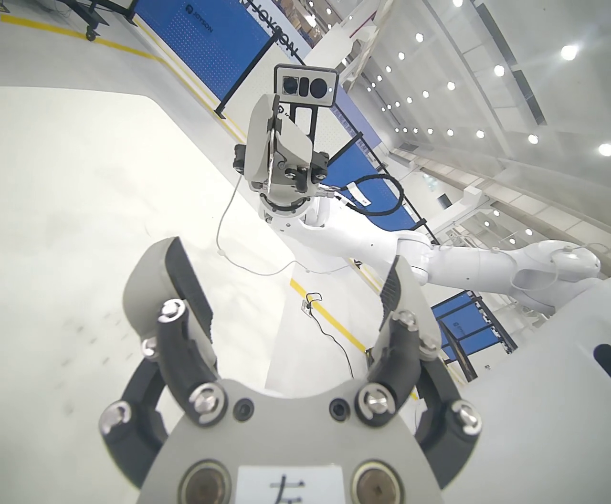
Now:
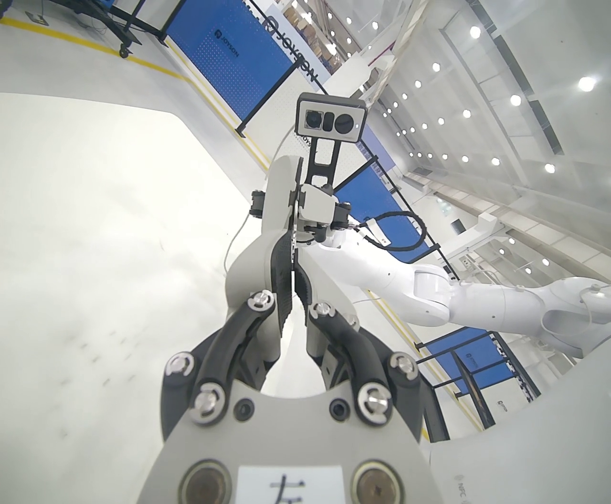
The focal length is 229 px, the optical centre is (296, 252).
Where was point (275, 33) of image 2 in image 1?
[250, 6]
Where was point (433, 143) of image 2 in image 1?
[418, 118]
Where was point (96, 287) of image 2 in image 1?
[85, 273]
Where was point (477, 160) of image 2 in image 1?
[462, 133]
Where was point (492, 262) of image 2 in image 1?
[478, 235]
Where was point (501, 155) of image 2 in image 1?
[485, 128]
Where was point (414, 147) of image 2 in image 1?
[400, 122]
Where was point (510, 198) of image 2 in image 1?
[495, 171]
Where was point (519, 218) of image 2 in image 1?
[503, 190]
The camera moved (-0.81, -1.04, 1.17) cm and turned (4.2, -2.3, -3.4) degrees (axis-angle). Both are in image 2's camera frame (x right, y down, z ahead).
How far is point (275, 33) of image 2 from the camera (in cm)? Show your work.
Match in image 1: (250, 6)
Lens distortion: too large to triangulate
Estimated depth ≈ 231.5 cm
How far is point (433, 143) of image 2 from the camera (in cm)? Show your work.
Match in image 1: (418, 118)
Lens distortion: small
Corrected for the turn = (418, 118) rotated by (-4.2, 2.3, 3.4) degrees = (432, 144)
Parallax in x = 432 − 433 = -1 px, too small to triangulate
Estimated depth ≈ 633.0 cm
